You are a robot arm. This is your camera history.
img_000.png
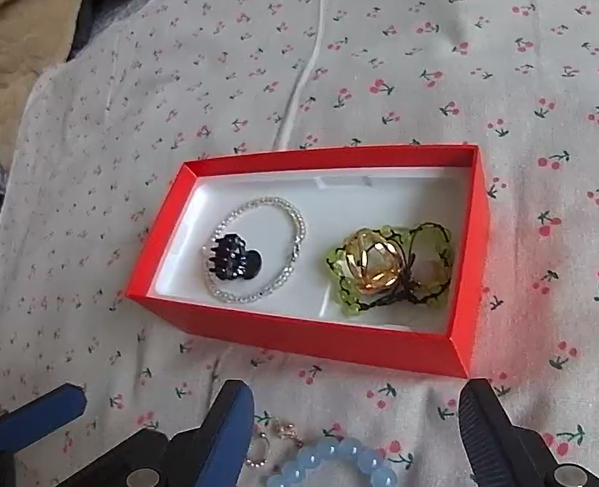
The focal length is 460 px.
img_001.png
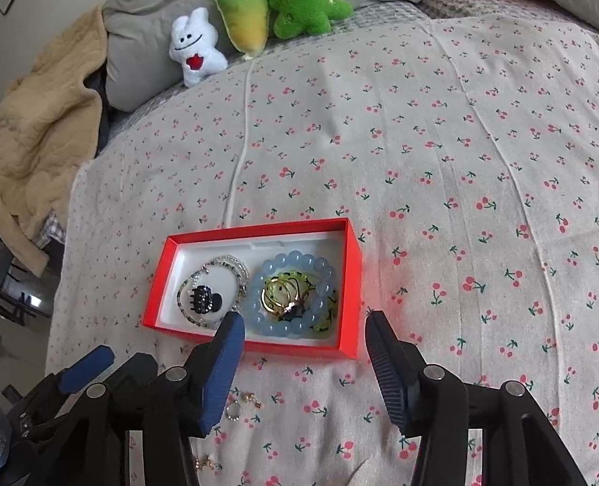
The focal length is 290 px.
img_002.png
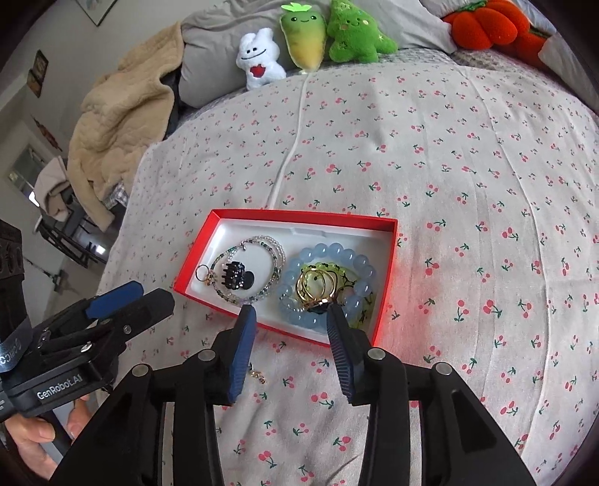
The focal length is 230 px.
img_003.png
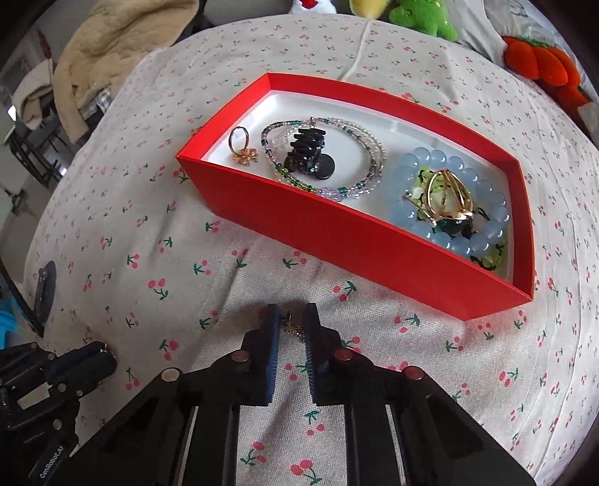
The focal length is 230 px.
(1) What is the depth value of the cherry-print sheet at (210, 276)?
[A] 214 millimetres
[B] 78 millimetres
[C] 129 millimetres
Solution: C
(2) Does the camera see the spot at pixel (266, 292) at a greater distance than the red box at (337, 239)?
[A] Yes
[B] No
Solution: A
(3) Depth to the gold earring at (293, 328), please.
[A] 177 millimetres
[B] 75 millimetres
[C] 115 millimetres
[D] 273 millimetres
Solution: C
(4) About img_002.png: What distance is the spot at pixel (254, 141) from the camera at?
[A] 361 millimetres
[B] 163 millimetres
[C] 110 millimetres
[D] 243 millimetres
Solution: A
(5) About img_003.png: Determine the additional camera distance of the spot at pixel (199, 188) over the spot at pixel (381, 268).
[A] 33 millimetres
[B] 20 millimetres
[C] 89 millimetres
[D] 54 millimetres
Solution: B
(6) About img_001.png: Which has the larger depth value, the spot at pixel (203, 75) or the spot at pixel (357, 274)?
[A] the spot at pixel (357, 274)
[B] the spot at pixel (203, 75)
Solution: B
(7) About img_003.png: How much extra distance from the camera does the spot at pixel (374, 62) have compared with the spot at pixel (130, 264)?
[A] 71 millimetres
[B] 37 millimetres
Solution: A
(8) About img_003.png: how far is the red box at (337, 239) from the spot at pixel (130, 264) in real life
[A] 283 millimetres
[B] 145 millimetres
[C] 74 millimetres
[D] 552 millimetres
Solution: B
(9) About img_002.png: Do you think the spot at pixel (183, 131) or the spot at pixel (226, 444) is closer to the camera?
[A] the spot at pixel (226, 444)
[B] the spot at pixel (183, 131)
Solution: A
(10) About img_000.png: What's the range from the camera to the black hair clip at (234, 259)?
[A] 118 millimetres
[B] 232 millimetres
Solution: B
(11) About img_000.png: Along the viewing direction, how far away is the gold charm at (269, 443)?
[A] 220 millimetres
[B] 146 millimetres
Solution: A
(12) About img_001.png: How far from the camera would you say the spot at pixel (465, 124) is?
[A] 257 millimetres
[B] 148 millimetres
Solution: A
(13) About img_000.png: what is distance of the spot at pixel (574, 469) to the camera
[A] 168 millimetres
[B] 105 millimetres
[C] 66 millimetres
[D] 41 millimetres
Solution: C
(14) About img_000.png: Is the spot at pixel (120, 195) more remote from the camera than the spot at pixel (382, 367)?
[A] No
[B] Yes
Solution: B
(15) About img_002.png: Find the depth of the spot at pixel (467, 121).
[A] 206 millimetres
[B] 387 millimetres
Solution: A
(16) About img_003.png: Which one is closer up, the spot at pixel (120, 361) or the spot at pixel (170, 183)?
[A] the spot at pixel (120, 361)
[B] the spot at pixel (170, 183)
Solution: A
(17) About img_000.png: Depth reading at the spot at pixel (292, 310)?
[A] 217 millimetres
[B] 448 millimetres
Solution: A
